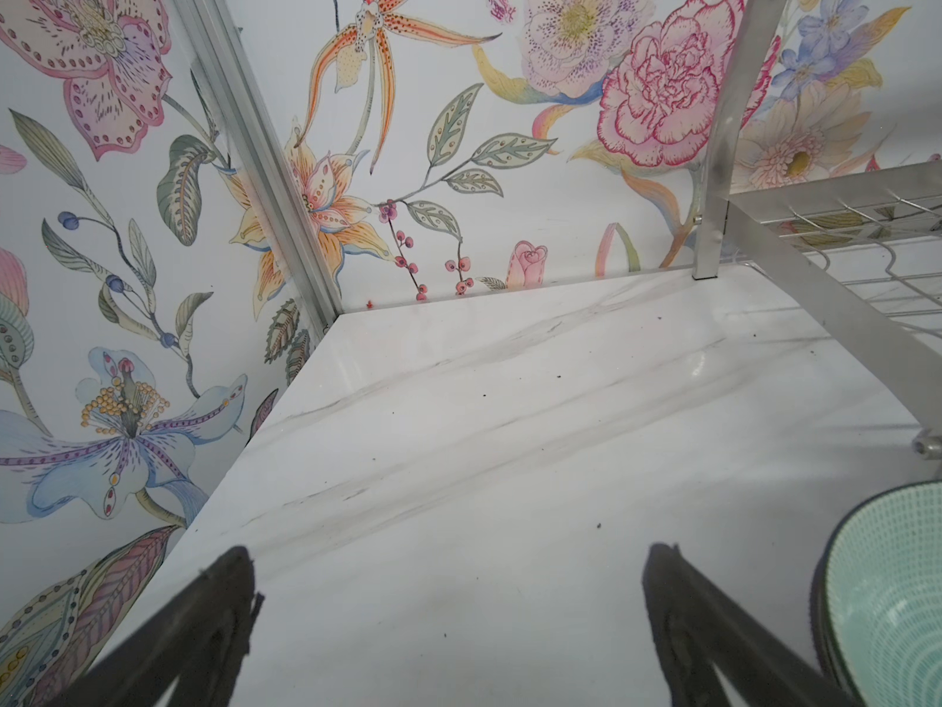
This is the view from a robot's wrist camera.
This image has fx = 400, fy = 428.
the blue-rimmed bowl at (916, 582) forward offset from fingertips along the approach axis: 3 centimeters
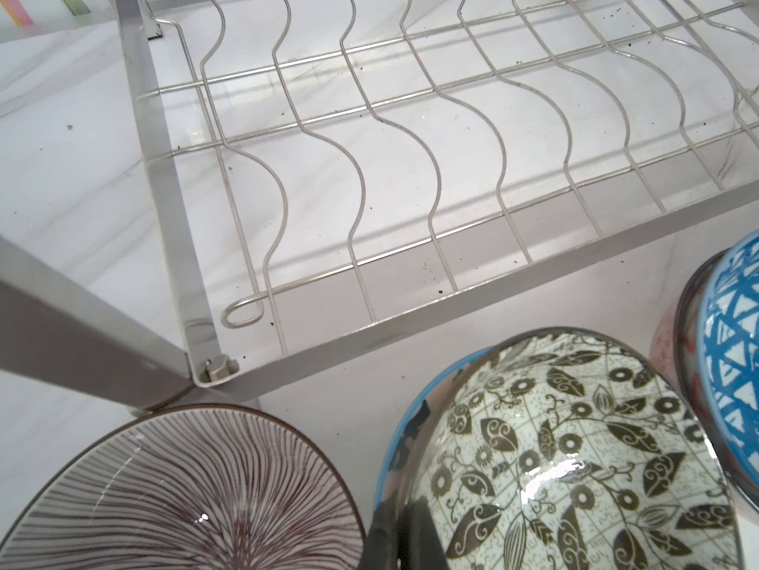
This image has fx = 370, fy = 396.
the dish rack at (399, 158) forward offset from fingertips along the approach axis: 17 centimeters
